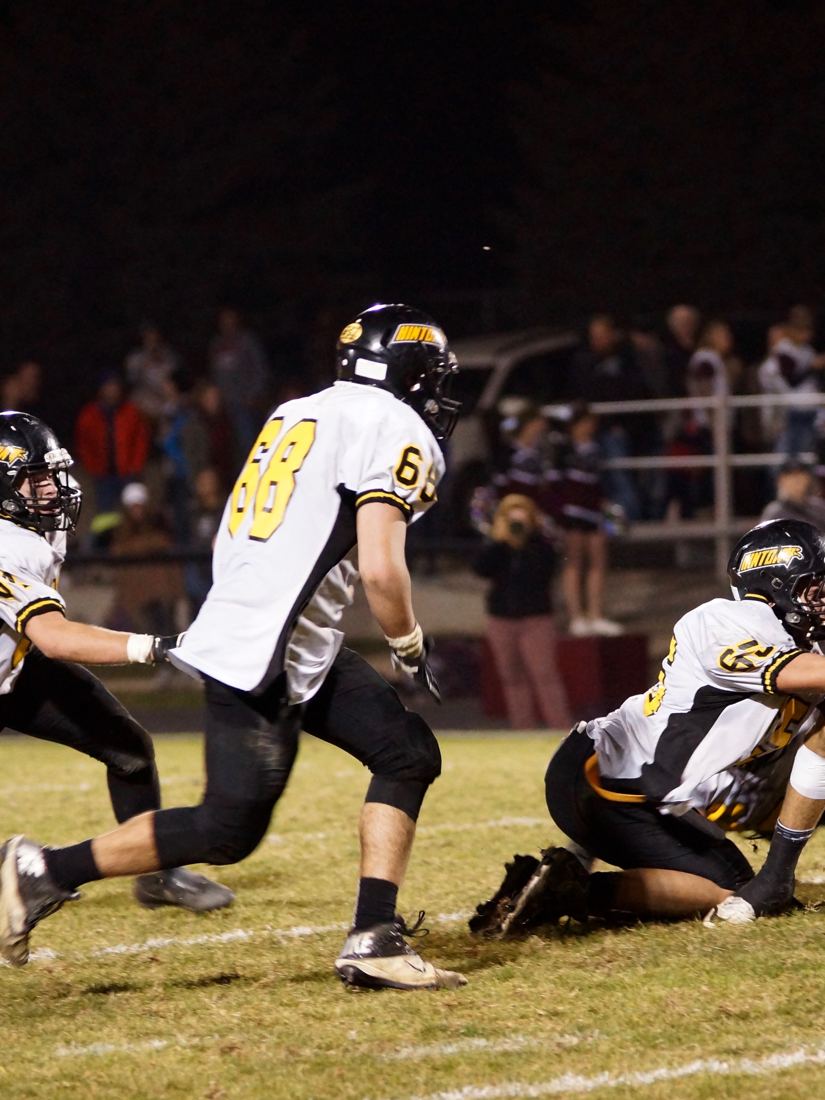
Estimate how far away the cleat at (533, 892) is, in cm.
2890.0
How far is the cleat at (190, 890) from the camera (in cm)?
3040.0
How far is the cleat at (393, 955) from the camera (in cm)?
2620.0
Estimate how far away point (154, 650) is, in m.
29.160
